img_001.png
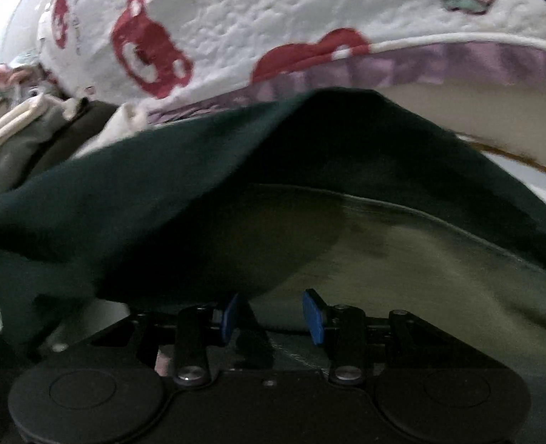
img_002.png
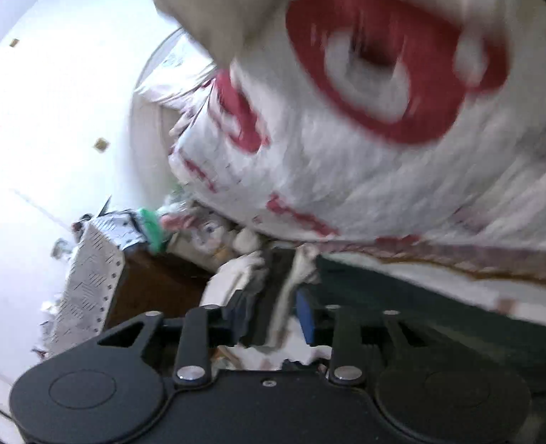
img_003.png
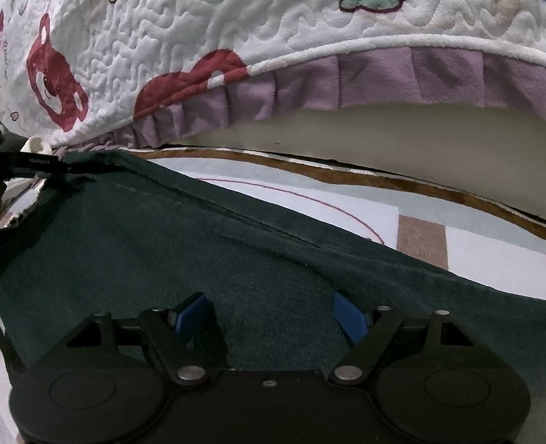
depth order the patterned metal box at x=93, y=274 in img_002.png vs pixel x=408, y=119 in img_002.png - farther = patterned metal box at x=93, y=274 in img_002.png
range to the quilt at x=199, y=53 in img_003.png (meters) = 0.215
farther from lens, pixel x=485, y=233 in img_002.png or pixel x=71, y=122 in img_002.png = pixel x=71, y=122 in img_002.png
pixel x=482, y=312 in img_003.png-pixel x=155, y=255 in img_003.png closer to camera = pixel x=482, y=312 in img_003.png
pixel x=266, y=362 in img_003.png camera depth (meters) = 0.120
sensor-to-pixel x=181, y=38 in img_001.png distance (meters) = 0.335
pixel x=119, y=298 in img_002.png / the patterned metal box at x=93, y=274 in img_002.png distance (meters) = 0.156
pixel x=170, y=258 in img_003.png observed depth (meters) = 0.167
